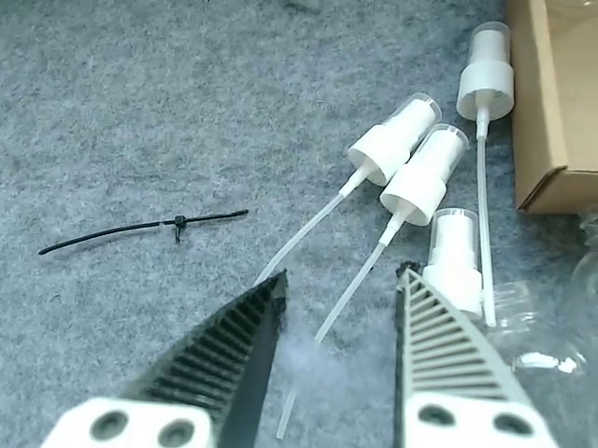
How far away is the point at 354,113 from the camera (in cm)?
21.0

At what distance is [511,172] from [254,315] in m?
0.135

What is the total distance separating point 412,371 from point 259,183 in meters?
0.137

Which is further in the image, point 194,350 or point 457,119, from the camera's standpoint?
point 457,119

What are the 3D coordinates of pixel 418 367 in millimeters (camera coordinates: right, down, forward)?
(25, 31, 90)

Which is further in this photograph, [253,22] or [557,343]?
[253,22]

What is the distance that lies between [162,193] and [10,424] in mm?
128

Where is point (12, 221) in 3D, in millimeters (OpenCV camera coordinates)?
(-157, -1, 232)

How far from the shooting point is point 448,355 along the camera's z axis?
92mm

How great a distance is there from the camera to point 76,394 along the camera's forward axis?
0.194 meters

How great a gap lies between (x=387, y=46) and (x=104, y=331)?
0.199m

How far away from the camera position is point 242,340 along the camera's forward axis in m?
0.104

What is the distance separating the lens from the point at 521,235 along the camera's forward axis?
176mm

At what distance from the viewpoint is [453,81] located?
0.670 feet

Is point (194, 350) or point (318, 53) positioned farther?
point (318, 53)

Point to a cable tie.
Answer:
(141, 226)

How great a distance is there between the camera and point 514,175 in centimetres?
18.4

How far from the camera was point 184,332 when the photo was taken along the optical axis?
0.630 feet
